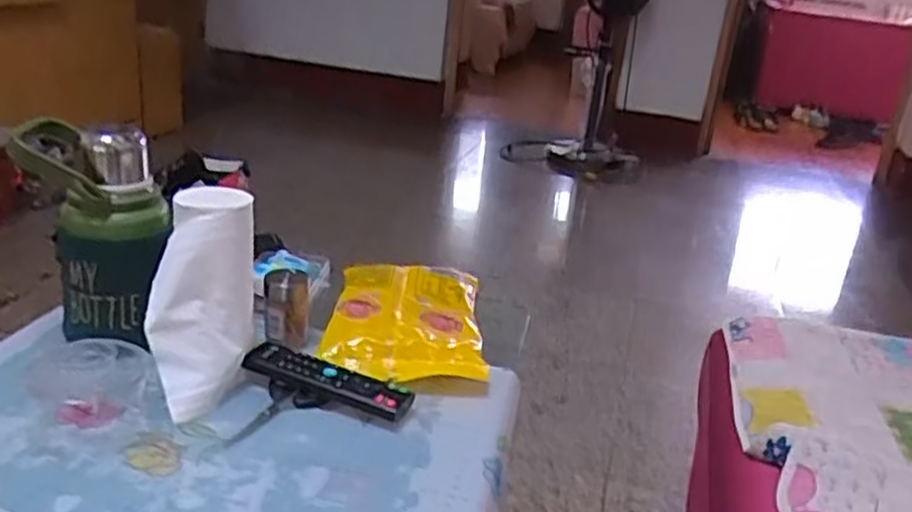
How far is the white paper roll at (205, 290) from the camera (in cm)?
69.8
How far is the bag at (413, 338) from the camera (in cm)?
83.6
